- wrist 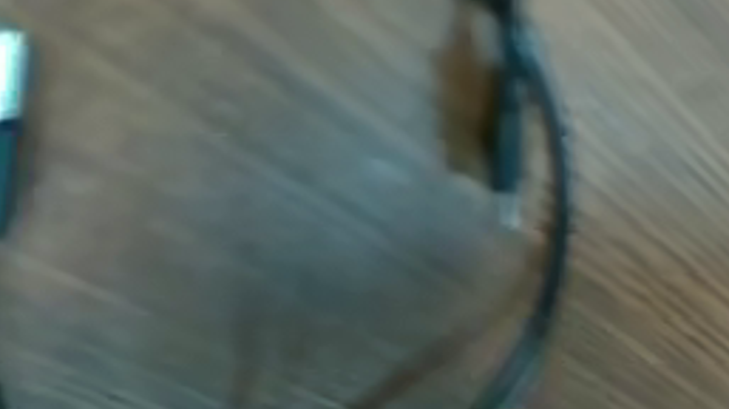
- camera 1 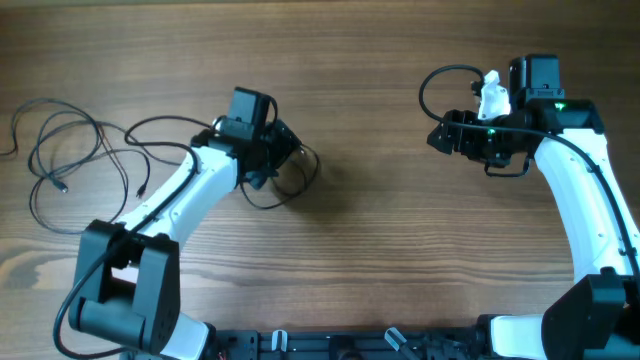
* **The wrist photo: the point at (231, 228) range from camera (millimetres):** 153
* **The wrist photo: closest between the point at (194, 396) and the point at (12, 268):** point at (12, 268)
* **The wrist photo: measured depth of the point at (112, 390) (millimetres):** 156
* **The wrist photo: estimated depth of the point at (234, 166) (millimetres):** 148
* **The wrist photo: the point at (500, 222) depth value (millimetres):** 176
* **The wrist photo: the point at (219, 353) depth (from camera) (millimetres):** 162
